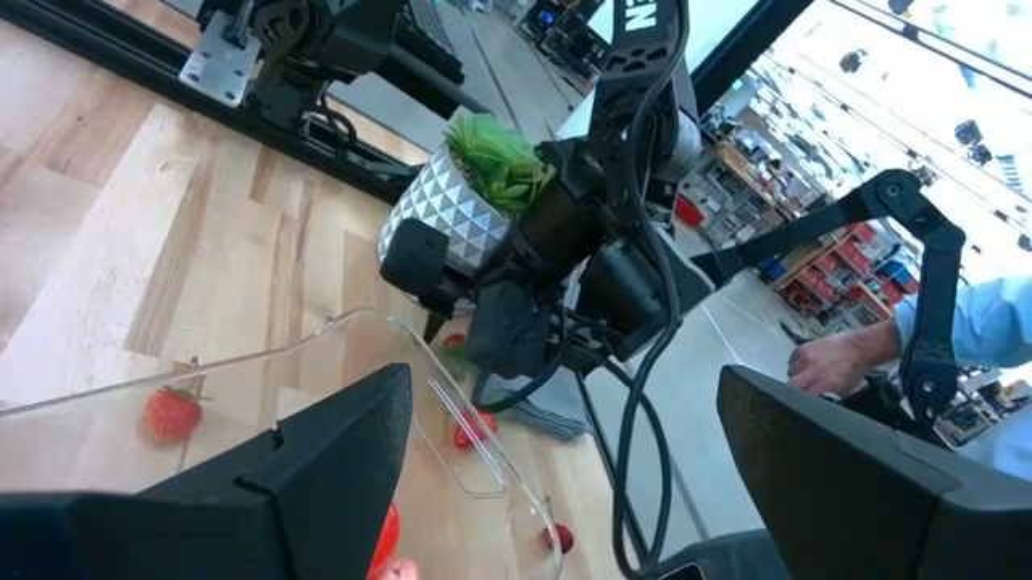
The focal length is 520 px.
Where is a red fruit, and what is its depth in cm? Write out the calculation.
Position in the image: (173, 411)
Edge pixels: (152, 395), (190, 432)
Size in pixels = √((190 - 152)² + (432 - 395)²) = 53 px
Actual size ≈ 2.8 cm
Depth = focal length · actual size / size in pixels = 520 · 2.8 / 53 = 27.5 cm
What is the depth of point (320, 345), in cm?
38.7
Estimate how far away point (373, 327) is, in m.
0.44
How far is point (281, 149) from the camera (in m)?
0.51
